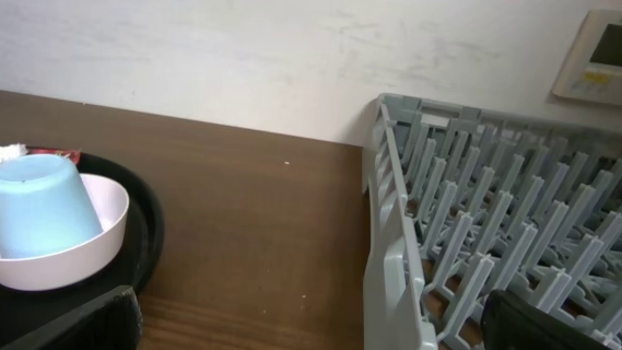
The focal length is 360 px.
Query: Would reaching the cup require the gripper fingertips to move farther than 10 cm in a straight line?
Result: yes
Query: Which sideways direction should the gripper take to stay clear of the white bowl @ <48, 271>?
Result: right
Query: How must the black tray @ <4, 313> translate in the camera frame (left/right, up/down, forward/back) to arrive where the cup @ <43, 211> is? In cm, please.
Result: right 2.9 cm, up 7.7 cm and back 0.1 cm
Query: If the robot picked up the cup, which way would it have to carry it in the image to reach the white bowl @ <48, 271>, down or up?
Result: down
